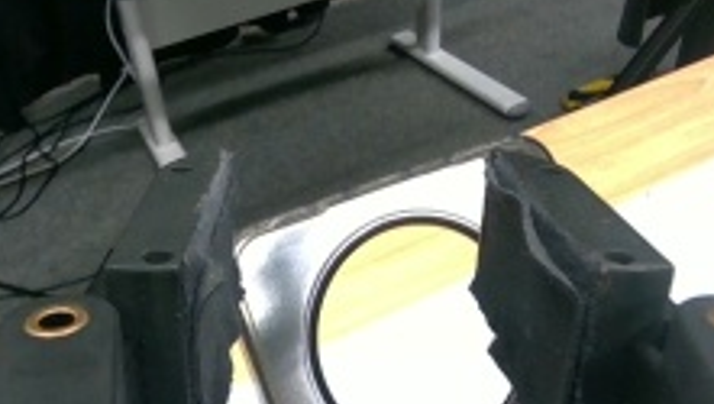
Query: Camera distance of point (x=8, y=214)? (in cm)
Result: 150.0cm from the camera.
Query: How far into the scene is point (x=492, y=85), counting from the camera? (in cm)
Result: Roughly 171.3cm.
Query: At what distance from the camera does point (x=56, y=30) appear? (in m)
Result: 1.798m from the camera.
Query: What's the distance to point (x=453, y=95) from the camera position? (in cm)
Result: Around 175.5cm.
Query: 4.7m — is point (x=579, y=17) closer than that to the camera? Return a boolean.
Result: True
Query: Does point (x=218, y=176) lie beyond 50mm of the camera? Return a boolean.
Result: True
